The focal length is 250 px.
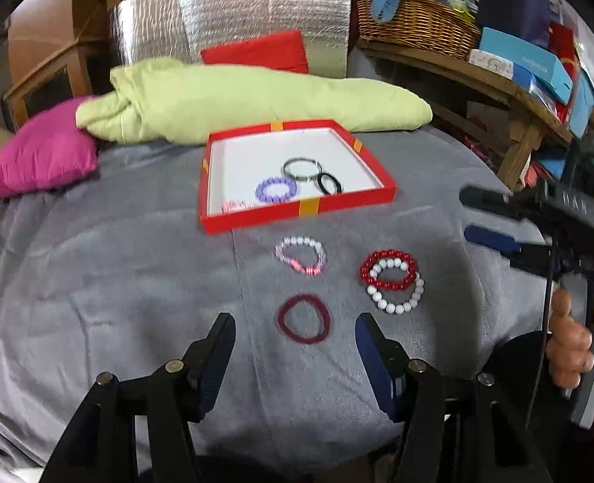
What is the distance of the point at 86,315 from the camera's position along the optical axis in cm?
20.9

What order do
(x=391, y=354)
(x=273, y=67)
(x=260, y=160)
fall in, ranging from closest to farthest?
(x=391, y=354), (x=260, y=160), (x=273, y=67)

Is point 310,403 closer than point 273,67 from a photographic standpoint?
Yes

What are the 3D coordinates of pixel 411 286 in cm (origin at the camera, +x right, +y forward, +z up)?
(12.4, 24.5, -4.8)

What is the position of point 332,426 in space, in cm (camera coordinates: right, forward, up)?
(3.2, 16.9, -15.8)

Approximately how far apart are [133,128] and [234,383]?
0.519m

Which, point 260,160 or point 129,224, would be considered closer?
point 129,224

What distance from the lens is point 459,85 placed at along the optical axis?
2.305ft

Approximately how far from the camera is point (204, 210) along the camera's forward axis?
30.5cm

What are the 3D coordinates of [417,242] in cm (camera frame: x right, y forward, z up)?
(15.2, 28.7, 0.0)

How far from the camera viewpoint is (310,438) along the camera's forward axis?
16.4 cm

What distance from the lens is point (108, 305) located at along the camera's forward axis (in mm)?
221

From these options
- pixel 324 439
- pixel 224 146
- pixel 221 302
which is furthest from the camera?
pixel 224 146

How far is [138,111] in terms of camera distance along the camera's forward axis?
38.3 centimetres

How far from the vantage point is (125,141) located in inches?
16.88

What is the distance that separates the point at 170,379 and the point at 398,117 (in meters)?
0.631

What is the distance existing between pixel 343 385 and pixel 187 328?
155mm

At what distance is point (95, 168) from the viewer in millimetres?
400

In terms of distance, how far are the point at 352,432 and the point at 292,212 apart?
25.3cm

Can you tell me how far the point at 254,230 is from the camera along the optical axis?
301 millimetres

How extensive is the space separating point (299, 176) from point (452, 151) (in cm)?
42.3

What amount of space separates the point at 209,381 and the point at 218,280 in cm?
18.7

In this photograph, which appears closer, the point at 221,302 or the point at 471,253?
the point at 221,302
